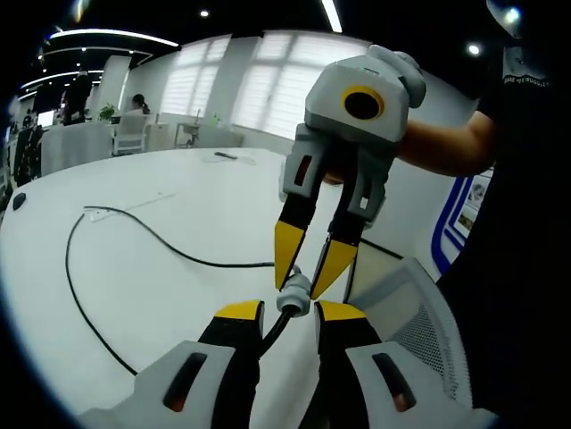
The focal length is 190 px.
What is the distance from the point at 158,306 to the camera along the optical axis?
0.721 ft

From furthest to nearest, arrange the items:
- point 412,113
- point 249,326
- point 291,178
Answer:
point 412,113 > point 291,178 > point 249,326

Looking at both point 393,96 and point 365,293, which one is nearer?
point 393,96

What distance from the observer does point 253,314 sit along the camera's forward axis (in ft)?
0.28

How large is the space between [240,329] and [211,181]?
0.76 m

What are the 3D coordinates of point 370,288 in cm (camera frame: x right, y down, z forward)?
(16.1, 13.9, 32.6)

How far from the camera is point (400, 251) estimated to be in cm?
227.2

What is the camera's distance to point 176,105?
306.2cm

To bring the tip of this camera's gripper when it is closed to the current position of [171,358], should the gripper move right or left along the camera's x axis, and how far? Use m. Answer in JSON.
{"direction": "left", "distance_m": 0.047}

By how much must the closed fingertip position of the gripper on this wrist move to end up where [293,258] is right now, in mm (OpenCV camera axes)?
(0, -28, 21)

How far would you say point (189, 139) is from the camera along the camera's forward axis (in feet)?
9.10

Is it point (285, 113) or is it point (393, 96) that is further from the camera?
point (285, 113)

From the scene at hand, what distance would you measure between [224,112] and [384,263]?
11.017 ft

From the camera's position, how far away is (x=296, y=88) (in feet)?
7.27

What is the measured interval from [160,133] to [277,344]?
367.9 centimetres

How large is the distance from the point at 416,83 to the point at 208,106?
12.036ft

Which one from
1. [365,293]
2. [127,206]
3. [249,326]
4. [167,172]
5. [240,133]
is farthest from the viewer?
[240,133]

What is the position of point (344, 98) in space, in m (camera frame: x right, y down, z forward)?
(0.037, -0.077, 0.103)

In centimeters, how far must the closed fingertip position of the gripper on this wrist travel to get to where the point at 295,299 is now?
0.4

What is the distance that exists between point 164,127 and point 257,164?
2.75 metres

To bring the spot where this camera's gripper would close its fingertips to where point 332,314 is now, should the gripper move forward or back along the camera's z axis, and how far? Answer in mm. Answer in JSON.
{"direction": "back", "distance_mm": 31}

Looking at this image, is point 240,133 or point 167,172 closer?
point 167,172

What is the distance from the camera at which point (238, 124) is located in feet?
8.88

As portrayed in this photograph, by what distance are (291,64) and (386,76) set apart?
2.94m

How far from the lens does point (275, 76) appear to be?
2.25 metres

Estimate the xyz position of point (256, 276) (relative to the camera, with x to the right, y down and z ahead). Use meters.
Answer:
(-0.064, 0.120, 0.363)
